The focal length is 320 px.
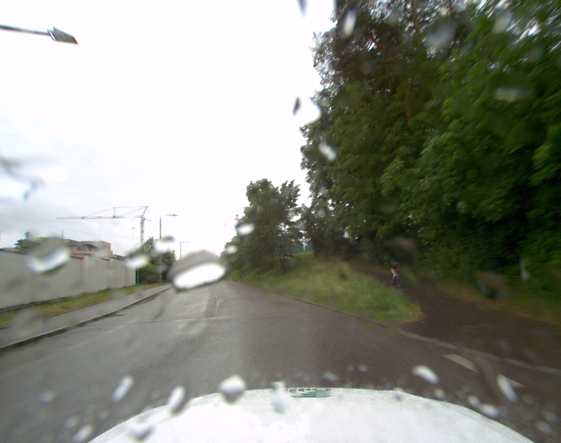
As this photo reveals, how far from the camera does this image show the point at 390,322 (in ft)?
23.9

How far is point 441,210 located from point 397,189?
270 inches

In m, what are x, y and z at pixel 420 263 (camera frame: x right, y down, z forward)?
(6.88, 2.03, 15.17)

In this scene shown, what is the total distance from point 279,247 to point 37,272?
17578 millimetres

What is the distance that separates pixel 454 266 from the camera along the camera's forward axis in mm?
12294

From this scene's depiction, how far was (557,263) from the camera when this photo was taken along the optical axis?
750 centimetres

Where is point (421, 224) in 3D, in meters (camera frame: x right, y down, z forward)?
(7.22, 0.17, 16.03)

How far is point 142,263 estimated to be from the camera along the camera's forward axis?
36.2m

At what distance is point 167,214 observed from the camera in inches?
1547

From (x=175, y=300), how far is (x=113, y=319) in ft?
19.4

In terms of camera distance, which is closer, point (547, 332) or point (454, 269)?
point (547, 332)

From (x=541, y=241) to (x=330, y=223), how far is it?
2040 centimetres

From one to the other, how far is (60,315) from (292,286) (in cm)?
1139

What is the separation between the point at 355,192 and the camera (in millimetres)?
21982

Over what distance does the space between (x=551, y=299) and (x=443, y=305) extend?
256cm

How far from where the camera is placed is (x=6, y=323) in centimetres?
923

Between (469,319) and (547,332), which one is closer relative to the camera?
(547,332)

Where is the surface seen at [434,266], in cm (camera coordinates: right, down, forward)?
(696, 199, 1399)

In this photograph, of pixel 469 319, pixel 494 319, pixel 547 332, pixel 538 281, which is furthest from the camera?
pixel 538 281

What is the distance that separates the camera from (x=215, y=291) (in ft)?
72.3

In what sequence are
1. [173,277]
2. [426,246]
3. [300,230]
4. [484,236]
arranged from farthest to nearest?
[173,277] > [300,230] > [426,246] > [484,236]

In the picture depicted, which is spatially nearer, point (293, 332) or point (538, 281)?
point (293, 332)

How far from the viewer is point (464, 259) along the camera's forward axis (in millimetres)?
11069
